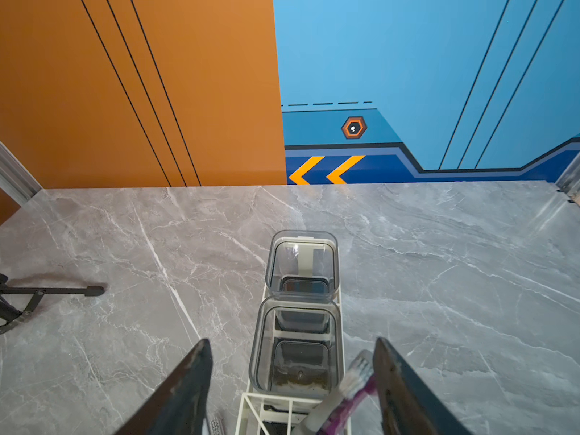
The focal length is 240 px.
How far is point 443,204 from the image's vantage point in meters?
0.46

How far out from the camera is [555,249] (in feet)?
1.26

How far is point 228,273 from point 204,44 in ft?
1.10

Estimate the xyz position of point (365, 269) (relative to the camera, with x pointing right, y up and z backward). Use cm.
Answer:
(11.8, -7.5, -38.0)

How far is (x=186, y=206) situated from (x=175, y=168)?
0.312 feet

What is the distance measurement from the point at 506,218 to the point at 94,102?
30.28 inches

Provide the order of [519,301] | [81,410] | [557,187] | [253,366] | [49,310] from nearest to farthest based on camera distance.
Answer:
[253,366], [81,410], [519,301], [49,310], [557,187]

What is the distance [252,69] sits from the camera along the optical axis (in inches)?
15.55

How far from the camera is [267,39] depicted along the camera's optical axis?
36.6 centimetres

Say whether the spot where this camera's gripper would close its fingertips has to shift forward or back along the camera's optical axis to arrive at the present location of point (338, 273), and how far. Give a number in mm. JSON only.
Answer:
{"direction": "forward", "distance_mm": 168}

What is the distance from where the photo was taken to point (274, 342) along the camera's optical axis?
30.0cm

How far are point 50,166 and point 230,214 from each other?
1.431 feet

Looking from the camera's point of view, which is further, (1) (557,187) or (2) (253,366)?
(1) (557,187)

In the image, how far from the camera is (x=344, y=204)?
477 millimetres

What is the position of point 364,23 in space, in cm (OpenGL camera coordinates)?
(10.9, 26.3, -34.8)

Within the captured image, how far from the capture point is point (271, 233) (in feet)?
1.44

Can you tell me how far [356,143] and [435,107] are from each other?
0.468 ft

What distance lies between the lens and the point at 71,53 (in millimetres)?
392

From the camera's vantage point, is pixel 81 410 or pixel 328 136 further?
pixel 328 136

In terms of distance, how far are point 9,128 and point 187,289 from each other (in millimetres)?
500

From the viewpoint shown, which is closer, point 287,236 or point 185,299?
point 287,236

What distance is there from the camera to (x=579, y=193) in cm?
48.2

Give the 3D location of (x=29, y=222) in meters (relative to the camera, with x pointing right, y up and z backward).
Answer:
(-0.525, -0.009, -0.496)

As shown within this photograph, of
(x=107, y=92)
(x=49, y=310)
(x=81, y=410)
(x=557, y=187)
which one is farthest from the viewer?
(x=557, y=187)

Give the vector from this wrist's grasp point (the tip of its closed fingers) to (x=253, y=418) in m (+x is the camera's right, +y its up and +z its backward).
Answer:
(-0.028, -0.088, -0.085)

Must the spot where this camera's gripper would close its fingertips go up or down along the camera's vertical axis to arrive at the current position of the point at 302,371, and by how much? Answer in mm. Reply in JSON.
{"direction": "down", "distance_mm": 111}

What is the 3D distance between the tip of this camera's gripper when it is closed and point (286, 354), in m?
0.22
